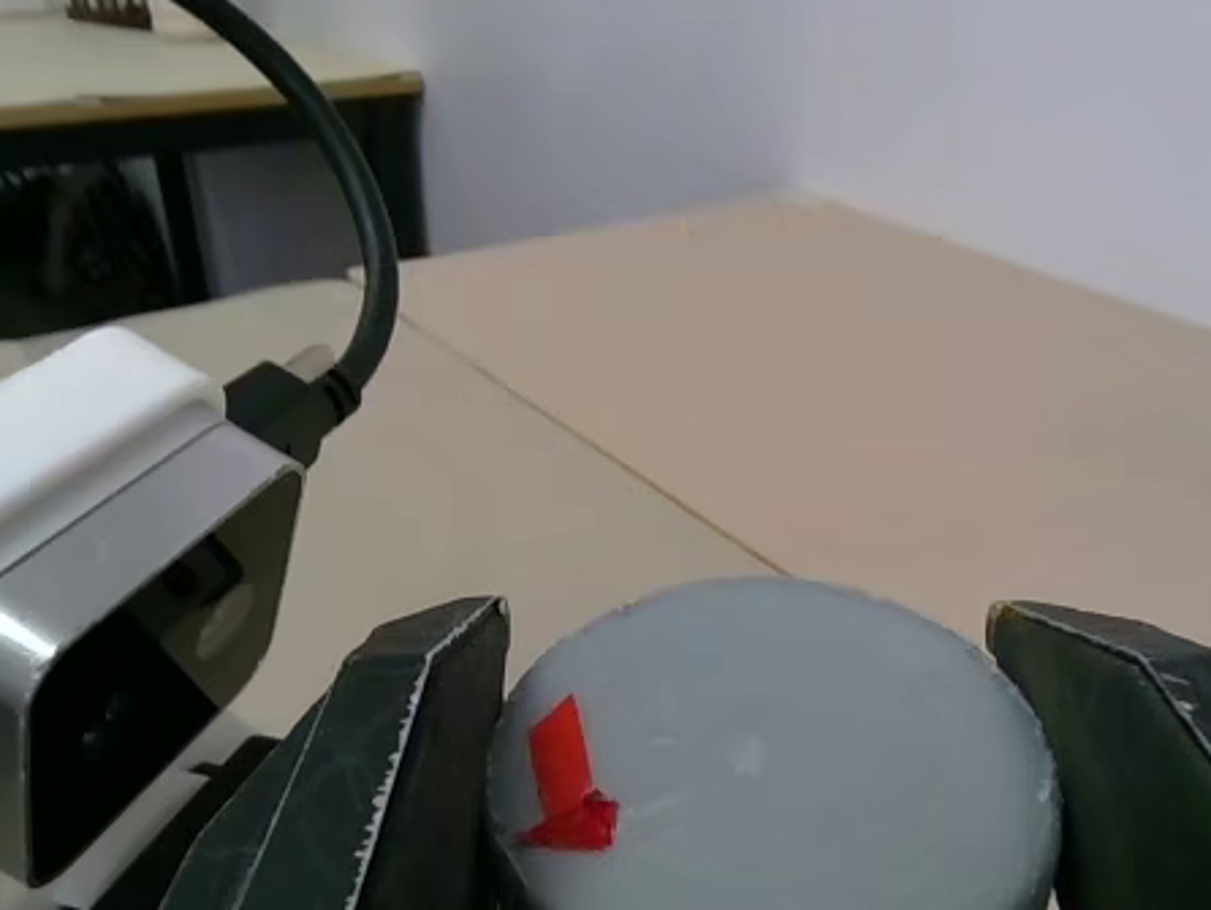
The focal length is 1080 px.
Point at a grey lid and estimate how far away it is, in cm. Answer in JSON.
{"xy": [818, 892], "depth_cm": 7.5}
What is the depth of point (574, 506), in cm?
43.2
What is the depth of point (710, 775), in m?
0.083
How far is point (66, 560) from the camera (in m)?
0.098
